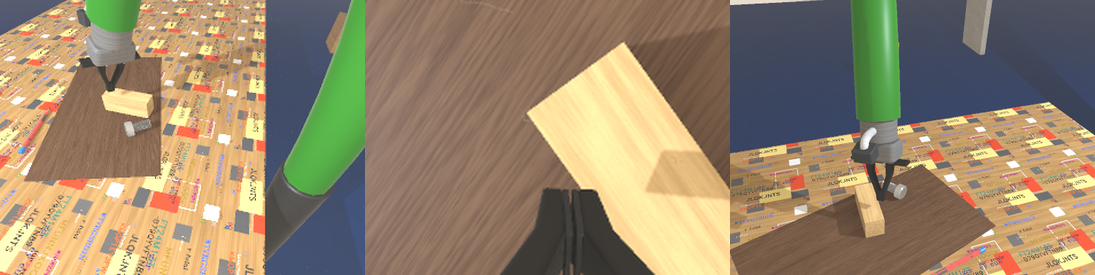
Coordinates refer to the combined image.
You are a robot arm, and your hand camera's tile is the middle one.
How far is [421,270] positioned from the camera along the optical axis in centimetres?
19.9

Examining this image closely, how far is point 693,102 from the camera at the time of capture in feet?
0.579

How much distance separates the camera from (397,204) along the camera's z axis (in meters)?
0.196

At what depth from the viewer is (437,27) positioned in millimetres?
184

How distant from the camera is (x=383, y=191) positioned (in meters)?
0.196

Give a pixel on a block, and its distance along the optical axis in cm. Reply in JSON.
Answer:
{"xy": [675, 210], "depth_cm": 14.3}
